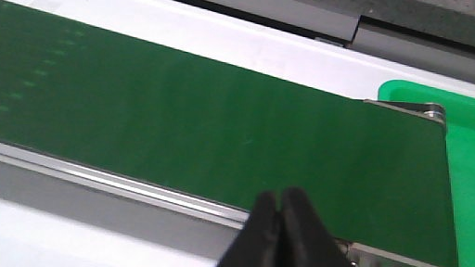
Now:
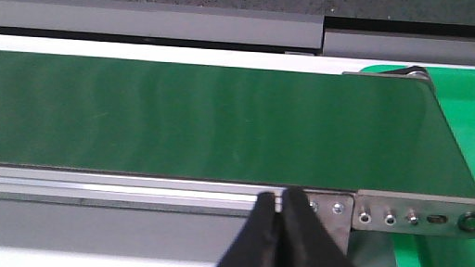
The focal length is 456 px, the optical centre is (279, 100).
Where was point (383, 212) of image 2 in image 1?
[369, 265]
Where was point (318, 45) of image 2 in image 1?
[349, 38]
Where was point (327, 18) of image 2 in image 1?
[363, 16]
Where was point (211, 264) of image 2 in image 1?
[213, 262]
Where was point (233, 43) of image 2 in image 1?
[267, 18]
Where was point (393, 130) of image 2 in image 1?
[397, 178]
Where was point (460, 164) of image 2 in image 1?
[448, 230]
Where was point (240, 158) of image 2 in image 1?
[256, 185]
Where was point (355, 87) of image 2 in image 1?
[373, 119]
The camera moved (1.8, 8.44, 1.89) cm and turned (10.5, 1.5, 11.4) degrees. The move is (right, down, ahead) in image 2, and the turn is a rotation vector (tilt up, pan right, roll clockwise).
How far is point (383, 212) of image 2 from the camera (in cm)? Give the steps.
Same point in image 1: (369, 265)
Lens distortion: small
With the camera's turn undone = (369, 265) rotated by (-10.5, -1.5, -11.4) degrees = (406, 343)
Shift in y = 343 - 212 = 131 px
Pixels from centre = 343 - 100 = 243 px
Depth = (focal length * move down - pixels from centre * move ahead) / shift = (456 * 8.44 - 243 * 1.89) / 131 = (3848.64 - 459.27) / 131 = 3389.37 / 131 = 25.9 cm
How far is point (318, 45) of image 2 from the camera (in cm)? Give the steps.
Same point in image 1: (349, 38)
Lens distortion: small
With the camera's turn undone = (349, 38) rotated by (-10.5, -1.5, -11.4) degrees = (331, 110)
Shift in y = 110 - 45 = 65 px
Pixels from centre = 110 - 100 = 10 px
Depth = (focal length * move down - pixels from centre * move ahead) / shift = (456 * 8.44 - 10 * 1.89) / 65 = (3848.64 - 18.9) / 65 = 3829.74 / 65 = 58.9 cm
